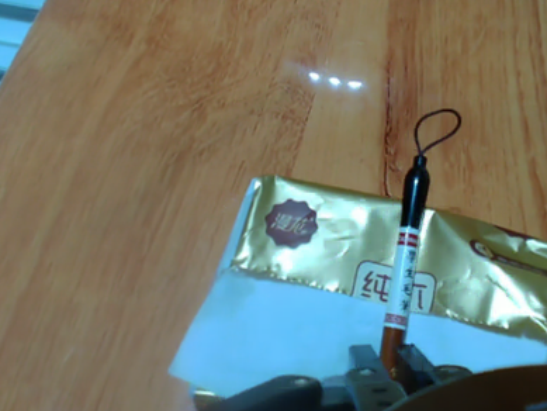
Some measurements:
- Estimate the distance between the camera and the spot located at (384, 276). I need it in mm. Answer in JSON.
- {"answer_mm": 222}
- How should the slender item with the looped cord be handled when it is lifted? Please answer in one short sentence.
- It should be gripped gently around its shaft and lifted steadily, without letting the cord snag.
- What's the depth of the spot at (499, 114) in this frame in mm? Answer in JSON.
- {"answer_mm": 310}
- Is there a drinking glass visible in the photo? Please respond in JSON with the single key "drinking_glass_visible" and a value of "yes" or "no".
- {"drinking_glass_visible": "no"}
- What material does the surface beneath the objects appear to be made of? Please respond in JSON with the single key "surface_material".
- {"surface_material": "wood"}
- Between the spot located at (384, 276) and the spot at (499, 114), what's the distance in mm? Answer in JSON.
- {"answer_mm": 132}
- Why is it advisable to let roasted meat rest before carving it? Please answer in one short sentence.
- Resting helps the meat retain its juices when it is carved.
